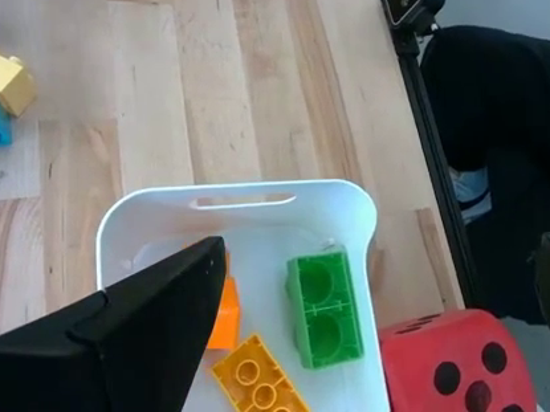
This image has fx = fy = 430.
Q1. what length is the green block seen at 328,334
In cm, please.
A1. 6.2

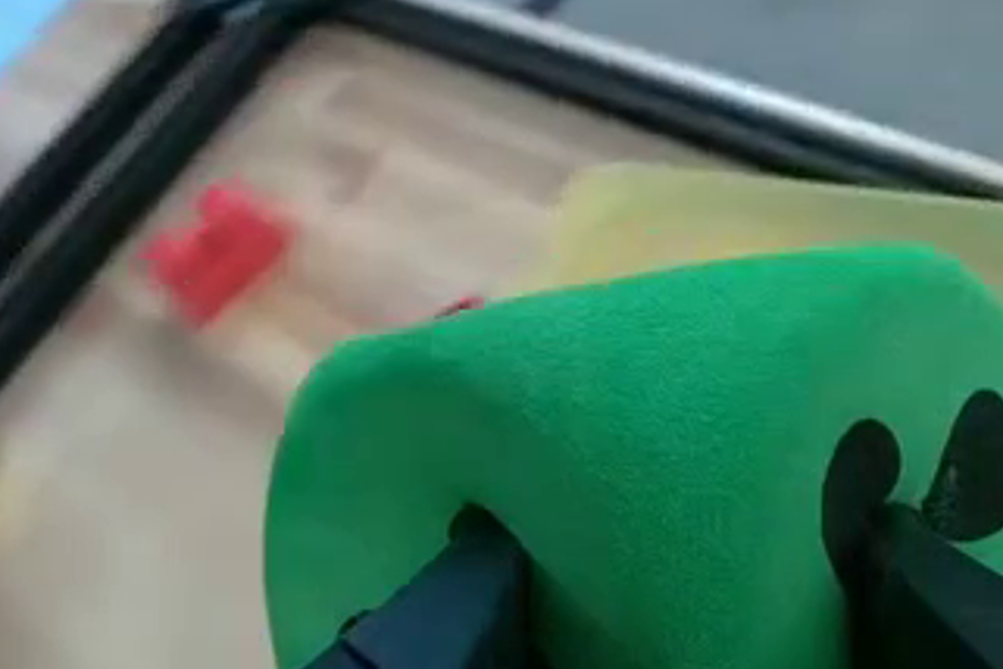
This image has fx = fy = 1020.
Q2. what length is the red block seen at 210,257
In cm, please.
A2. 6.0

